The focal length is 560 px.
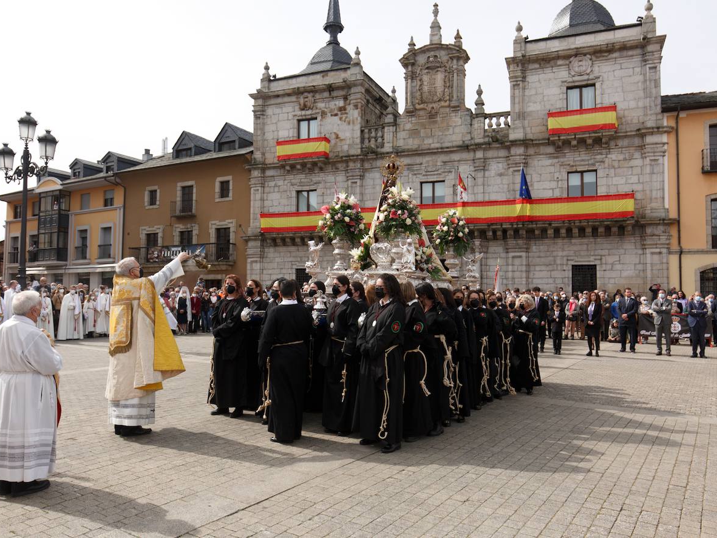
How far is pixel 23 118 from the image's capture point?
47.8 ft

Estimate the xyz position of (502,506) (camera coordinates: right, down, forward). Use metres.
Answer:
(1.19, 1.96, 4.61)

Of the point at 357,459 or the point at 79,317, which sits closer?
the point at 357,459

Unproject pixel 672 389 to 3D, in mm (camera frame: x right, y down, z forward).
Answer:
(5902, 2265, 10372)

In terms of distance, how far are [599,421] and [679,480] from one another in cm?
253

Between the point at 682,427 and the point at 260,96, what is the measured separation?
3038cm

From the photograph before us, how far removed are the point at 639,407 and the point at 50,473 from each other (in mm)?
8111

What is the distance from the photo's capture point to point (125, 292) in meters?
7.04

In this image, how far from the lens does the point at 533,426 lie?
7.52m

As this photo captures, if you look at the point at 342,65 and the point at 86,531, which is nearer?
the point at 86,531

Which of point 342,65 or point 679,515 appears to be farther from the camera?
point 342,65

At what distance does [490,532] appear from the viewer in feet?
13.5

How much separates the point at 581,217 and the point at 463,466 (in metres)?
22.0

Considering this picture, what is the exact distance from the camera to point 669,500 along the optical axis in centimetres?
475

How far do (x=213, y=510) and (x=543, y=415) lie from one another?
5.35 m

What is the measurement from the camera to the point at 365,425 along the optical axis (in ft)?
21.3

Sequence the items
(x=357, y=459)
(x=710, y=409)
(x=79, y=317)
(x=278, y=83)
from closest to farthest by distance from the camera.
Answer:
(x=357, y=459), (x=710, y=409), (x=79, y=317), (x=278, y=83)

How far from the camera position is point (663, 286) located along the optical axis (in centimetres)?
2446

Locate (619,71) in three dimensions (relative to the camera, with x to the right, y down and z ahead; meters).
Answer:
(12.19, -9.20, 25.84)

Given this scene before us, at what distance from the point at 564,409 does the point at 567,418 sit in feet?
2.16

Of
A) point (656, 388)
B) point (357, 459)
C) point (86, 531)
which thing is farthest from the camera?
point (656, 388)

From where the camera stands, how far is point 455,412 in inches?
316

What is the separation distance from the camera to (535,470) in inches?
219
